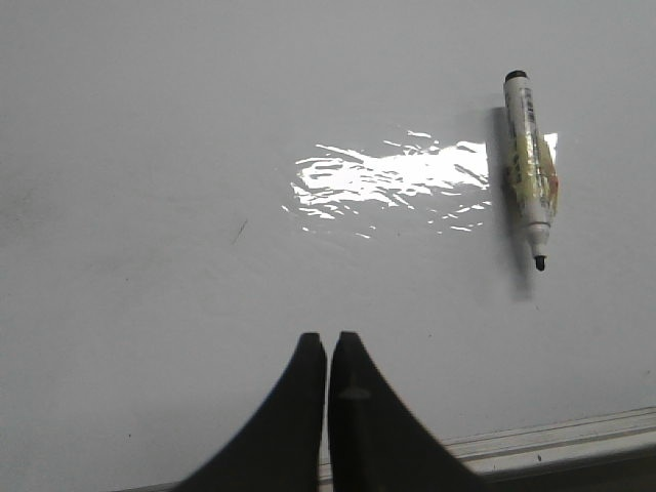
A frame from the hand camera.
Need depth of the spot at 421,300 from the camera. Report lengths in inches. Around 11.4 in.
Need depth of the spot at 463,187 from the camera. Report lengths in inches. Around 12.5 in.
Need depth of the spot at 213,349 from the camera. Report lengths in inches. Around 11.0 in.
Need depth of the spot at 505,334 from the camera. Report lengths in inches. Around 11.2 in.
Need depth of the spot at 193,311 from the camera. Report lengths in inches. Around 11.2 in.
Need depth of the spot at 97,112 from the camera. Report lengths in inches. Around 12.8 in.
